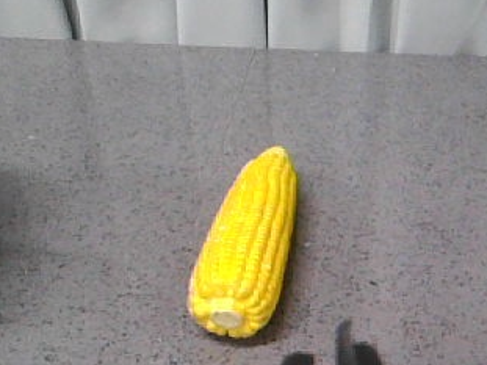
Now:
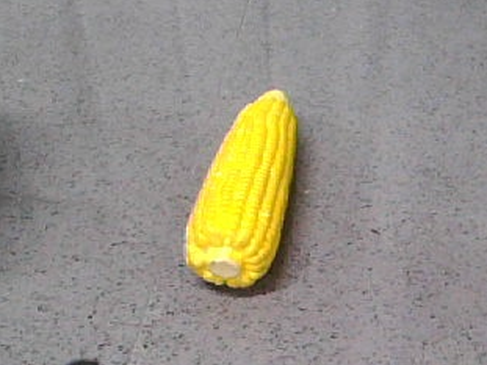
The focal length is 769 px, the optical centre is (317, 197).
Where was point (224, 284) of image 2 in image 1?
[226, 334]
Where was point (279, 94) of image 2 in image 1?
[280, 151]
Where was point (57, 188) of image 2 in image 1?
[64, 242]
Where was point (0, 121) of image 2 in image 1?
[11, 177]
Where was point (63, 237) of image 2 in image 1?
[70, 289]
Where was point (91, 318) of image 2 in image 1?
out of view
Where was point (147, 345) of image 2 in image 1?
out of view
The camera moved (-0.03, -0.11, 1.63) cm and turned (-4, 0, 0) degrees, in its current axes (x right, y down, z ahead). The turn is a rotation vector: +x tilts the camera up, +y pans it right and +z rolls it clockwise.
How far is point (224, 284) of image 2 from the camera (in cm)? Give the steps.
In image 1: (226, 334)
Lens distortion: small
With the camera's turn undone = (226, 334) rotated by (4, 0, 0) degrees = (227, 279)
Disparity in y = 279 - 284 = -5 px, too small to triangulate
Depth by eye ≈ 43.1 cm
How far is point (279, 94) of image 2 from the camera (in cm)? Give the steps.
In image 1: (280, 151)
Lens distortion: small
With the camera's turn undone = (280, 151) rotated by (4, 0, 0) degrees = (280, 97)
Disparity in y = 97 - 94 = 3 px, too small to triangulate
Depth by eye ≈ 53.1 cm
